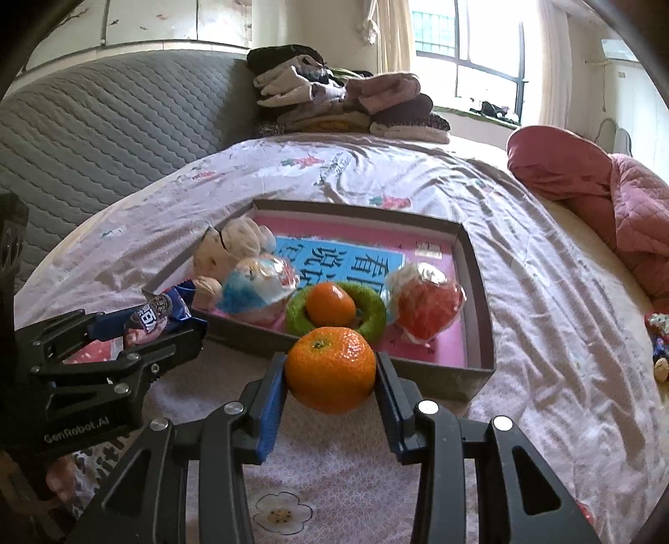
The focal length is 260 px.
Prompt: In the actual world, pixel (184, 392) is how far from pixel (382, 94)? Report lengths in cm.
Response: 128.4 centimeters.

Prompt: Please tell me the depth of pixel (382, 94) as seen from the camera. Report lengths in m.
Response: 0.907 meters.

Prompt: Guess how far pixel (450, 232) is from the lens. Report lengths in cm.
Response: 30.3 centimeters.

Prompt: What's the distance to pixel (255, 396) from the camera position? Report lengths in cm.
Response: 8.1 centimeters.

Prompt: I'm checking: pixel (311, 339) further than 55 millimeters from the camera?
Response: Yep.

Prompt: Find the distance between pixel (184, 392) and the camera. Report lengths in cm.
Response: 15.9 centimeters.

